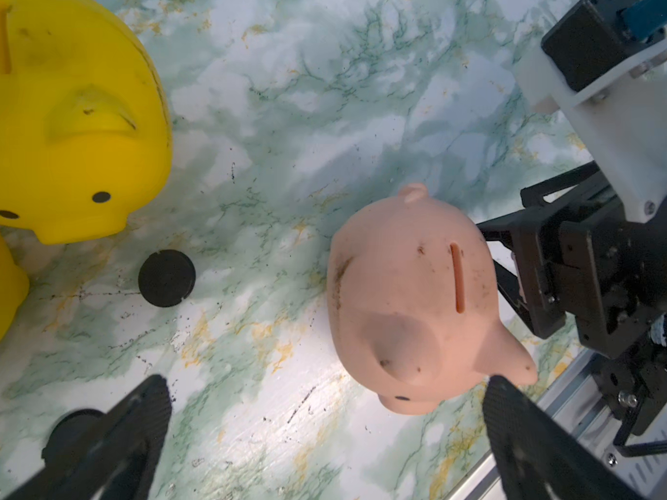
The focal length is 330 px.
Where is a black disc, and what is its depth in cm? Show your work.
Position in the image: (166, 272)
Endpoints: (143, 263), (189, 293)
Span in pixels = sqrt((189 - 143)^2 + (293 - 263)^2) = 55 px
Actual span ≈ 3.5 cm
Distance = focal length * actual span / span in pixels = 330 * 3.5 / 55 = 21.0 cm
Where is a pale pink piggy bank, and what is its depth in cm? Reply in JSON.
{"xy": [419, 333], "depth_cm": 14.4}
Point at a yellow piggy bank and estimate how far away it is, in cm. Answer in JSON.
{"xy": [34, 117], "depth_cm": 12.7}
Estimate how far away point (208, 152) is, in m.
0.240
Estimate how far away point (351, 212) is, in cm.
26.1
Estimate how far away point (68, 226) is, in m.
0.155
